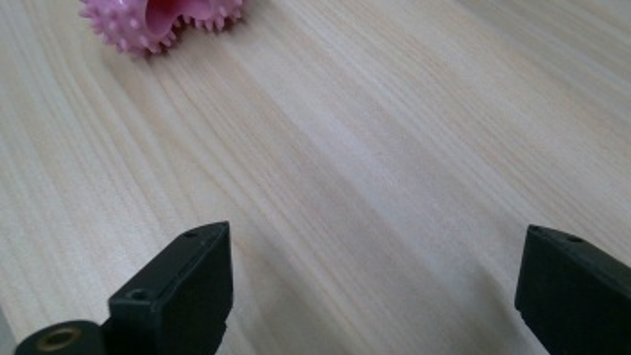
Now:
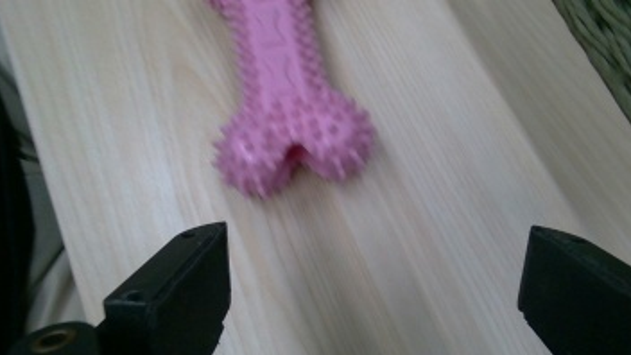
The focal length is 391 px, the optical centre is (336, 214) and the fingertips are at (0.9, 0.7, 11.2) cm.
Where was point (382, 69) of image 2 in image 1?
out of view
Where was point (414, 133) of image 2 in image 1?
out of view
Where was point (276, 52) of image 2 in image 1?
out of view
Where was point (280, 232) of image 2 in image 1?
[175, 89]
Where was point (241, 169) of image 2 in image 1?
[113, 19]
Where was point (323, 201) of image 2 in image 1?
[215, 53]
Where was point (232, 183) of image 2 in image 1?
[108, 39]
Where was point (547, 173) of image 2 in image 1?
out of view
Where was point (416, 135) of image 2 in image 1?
out of view
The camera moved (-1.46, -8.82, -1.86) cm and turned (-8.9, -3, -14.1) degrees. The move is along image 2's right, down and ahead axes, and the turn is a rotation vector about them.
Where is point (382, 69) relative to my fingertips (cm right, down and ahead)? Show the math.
In image 1: out of view, so can't triangulate
Estimated depth: about 17.2 cm
Right of the camera = (x - centre x) * depth / focal length = (382 - 336) * 17.2 / 391 = 2.0 cm
Down from the camera = (y - centre y) * depth / focal length = (69 - 214) * 17.2 / 391 = -6.4 cm
From the fingertips = (right, down, depth) - fingertips = (2.0, -6.4, 17.2) - (0.9, 0.7, 11.2) = (1.1, -7.1, 6.0) cm
Between the fingers? no
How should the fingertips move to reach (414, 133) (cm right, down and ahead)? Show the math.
In image 1: out of view, so can't triangulate
Estimated depth: about 16.4 cm
Right of the camera = (x - centre x) * depth / focal length = (414 - 336) * 16.4 / 391 = 3.3 cm
Down from the camera = (y - centre y) * depth / focal length = (133 - 214) * 16.4 / 391 = -3.4 cm
From the fingertips = (right, down, depth) - fingertips = (3.3, -3.4, 16.4) - (0.9, 0.7, 11.2) = (2.4, -4.1, 5.2) cm
Between the fingers? no
